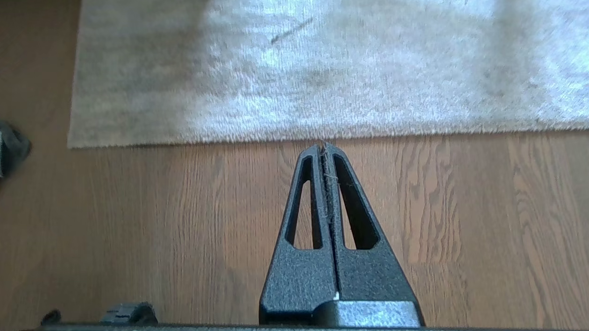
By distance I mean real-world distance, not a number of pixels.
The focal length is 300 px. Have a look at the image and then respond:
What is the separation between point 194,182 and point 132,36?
0.389 metres

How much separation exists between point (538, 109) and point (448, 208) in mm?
310

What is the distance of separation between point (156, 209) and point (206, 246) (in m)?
0.137

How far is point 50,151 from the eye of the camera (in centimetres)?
68.3

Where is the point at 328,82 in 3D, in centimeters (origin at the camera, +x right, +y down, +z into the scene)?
(7.6, -18.6, 67.9)

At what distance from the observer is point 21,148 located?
68.1cm

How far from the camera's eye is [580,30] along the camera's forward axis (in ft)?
2.261

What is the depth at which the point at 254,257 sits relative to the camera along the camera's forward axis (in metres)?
0.623

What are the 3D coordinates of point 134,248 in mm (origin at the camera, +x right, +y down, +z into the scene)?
(-340, 176, 638)

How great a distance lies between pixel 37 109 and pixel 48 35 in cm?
18.7

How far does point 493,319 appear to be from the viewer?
1.912 ft

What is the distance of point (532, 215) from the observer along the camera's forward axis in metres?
0.624

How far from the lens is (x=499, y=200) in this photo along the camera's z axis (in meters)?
0.629

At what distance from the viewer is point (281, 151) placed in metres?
0.663

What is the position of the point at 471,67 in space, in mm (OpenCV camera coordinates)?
(402, -223, 678)

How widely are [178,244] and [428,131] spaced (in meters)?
0.591

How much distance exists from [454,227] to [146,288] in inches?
25.67

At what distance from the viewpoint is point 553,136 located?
2.145 ft
